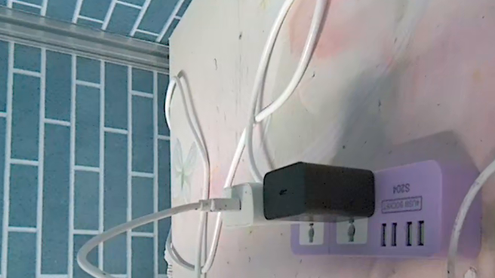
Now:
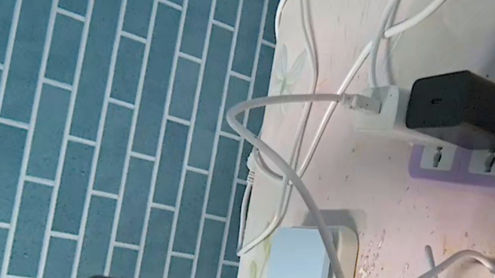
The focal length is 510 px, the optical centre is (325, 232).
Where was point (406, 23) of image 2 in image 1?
[271, 107]
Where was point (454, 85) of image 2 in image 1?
[294, 175]
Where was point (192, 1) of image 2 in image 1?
[79, 114]
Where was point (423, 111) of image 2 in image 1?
[276, 203]
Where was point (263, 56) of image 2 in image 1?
[162, 151]
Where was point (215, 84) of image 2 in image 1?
[118, 187]
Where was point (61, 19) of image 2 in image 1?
out of view
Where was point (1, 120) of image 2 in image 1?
out of view
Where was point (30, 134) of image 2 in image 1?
out of view
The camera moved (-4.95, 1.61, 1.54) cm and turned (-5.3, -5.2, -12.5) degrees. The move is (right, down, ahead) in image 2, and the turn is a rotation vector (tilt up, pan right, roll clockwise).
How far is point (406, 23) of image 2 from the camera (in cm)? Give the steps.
In image 1: (271, 107)
Lens distortion: small, but non-square pixels can throw off triangulation
Depth by eye ≈ 46.1 cm
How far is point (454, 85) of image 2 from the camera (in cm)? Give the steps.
In image 1: (294, 175)
Lens distortion: small, but non-square pixels can throw off triangulation
Depth by eye ≈ 26.8 cm
